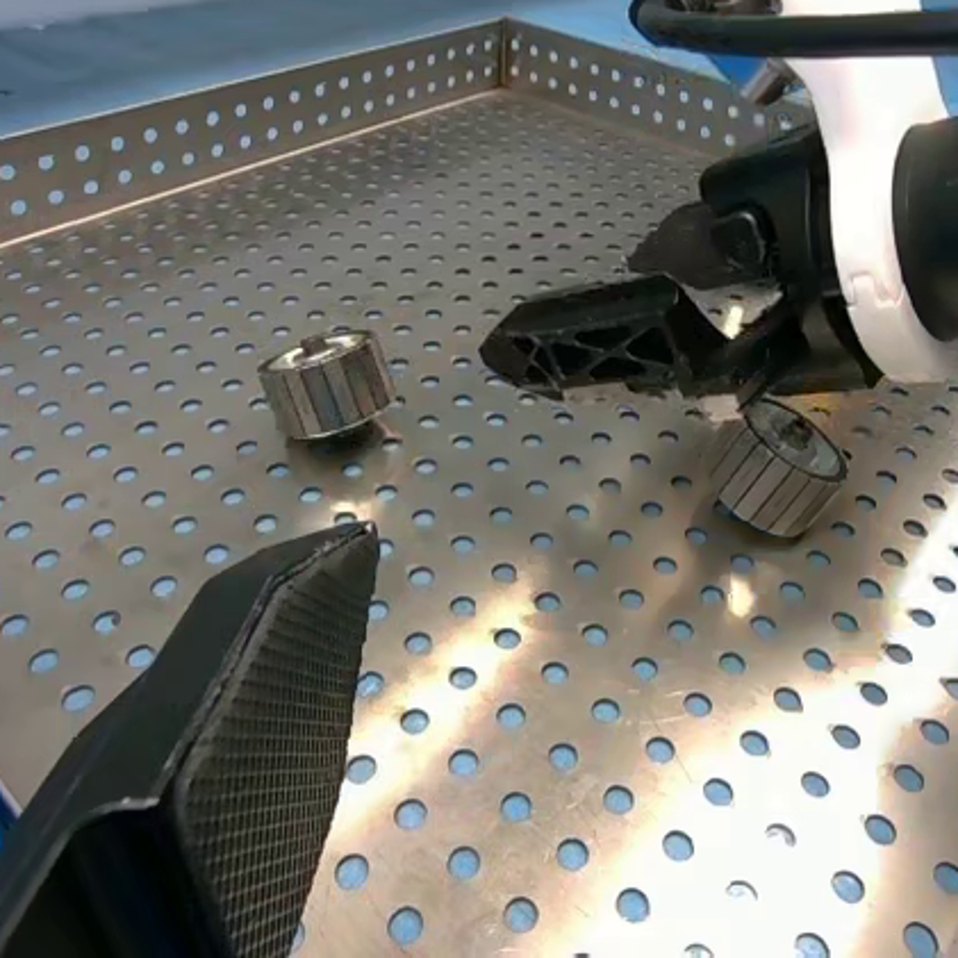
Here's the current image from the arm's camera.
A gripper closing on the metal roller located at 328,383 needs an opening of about 0.03 m.
